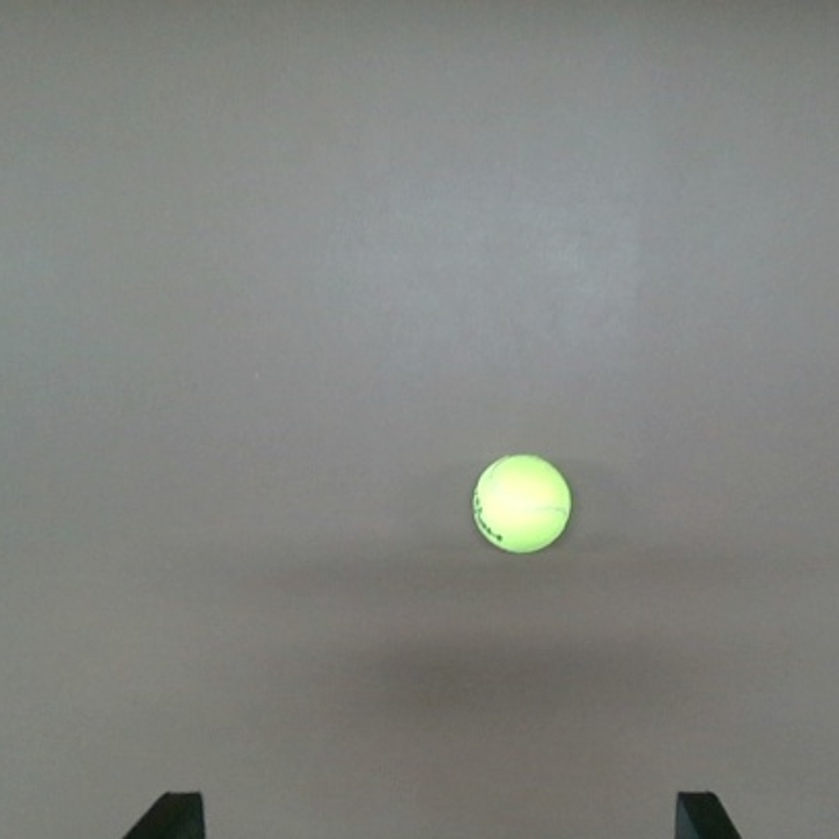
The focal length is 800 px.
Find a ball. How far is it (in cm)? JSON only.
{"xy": [522, 506], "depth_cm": 51.7}
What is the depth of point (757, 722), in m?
0.591
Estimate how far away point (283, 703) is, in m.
0.601
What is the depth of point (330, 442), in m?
0.570
